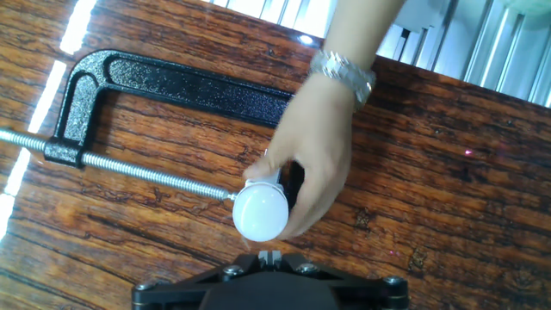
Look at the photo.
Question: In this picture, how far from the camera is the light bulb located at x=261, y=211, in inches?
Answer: Close to 13.1 in.

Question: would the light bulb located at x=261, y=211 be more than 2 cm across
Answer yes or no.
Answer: yes

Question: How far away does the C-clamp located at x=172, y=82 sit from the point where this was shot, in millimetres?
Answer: Somewhere near 426 mm.

